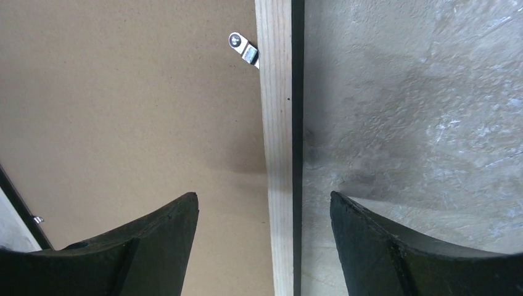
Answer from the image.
- the small metal clip at (240, 44) horizontal side vs hand: left
- the small metal clip at (240, 44) distance from viewpoint (inches): 5.2
